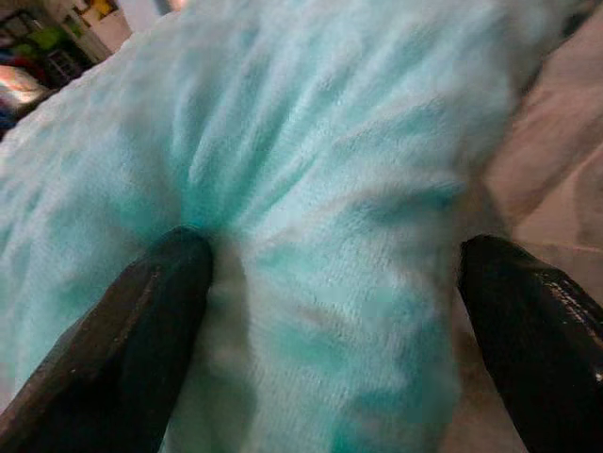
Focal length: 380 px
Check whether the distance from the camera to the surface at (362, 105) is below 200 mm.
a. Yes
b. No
a
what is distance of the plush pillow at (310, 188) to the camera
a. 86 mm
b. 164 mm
a
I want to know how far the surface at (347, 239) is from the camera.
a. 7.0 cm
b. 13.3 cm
a
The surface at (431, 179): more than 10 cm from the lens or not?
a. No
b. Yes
a
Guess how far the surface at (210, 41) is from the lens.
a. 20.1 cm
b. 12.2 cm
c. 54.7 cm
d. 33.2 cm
b
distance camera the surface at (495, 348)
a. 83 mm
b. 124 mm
a
